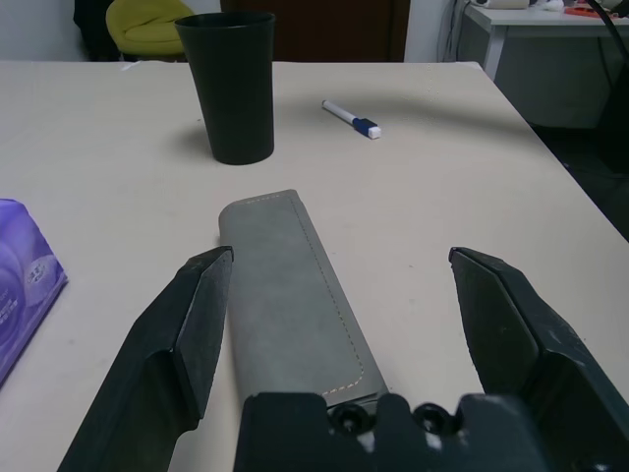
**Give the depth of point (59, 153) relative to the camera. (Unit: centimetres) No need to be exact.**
39

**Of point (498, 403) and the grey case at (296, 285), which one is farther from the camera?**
grey case at (296, 285)

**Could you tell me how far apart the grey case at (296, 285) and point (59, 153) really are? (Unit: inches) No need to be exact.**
13

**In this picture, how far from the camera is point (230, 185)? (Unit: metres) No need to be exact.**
0.33

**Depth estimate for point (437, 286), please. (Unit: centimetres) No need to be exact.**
23

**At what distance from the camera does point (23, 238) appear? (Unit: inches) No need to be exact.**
8

